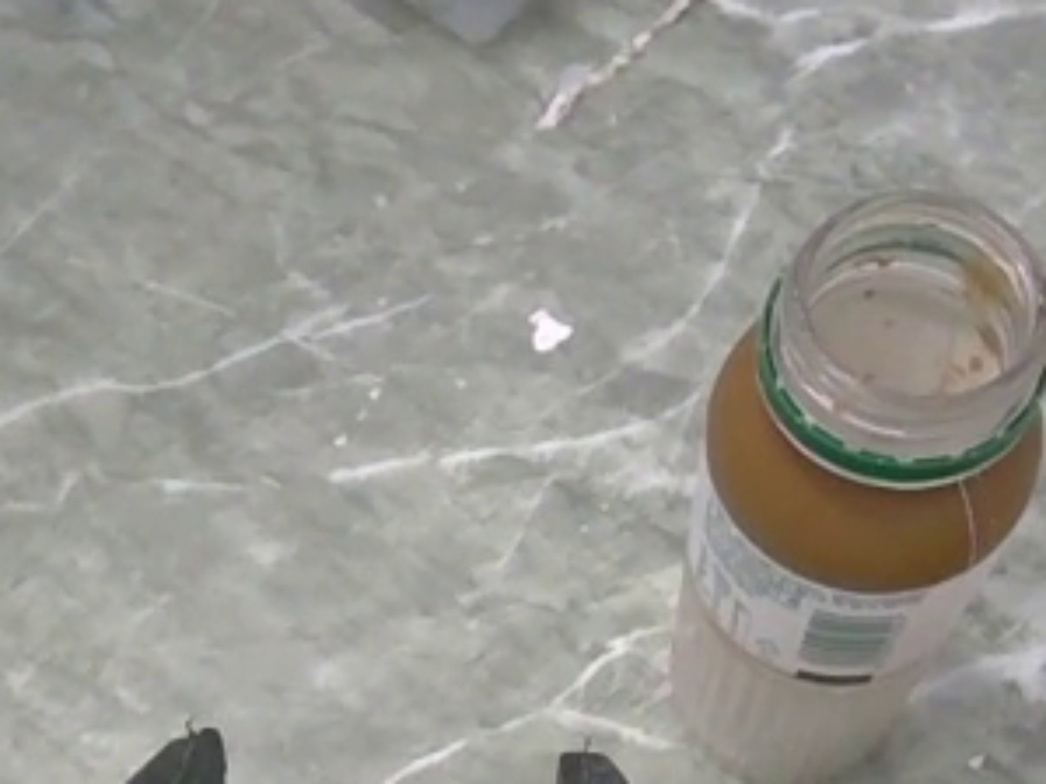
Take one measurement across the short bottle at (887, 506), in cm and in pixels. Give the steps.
Actual size ≈ 4.9 cm
Edge pixels: (712, 400), (984, 565)
Size in pixels = √((984 − 712)² + (565 − 400)²) = 318 px
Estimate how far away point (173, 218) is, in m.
0.425
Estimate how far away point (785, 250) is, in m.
0.404
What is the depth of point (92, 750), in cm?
37.0
